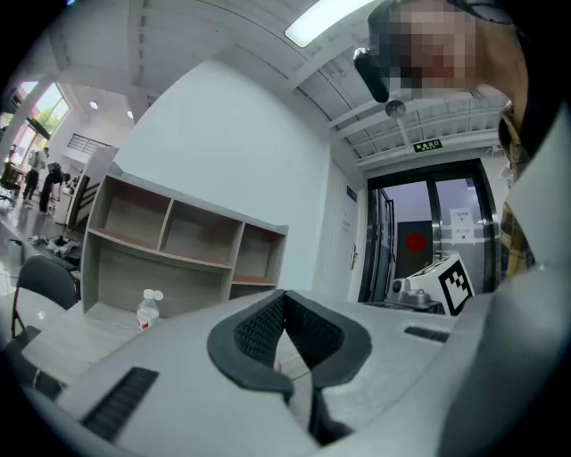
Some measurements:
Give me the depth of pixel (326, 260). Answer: 1237mm, roughly.
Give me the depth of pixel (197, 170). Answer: 582mm, roughly.
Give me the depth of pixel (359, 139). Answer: 1621mm, roughly.
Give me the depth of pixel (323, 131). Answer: 1300mm, roughly.
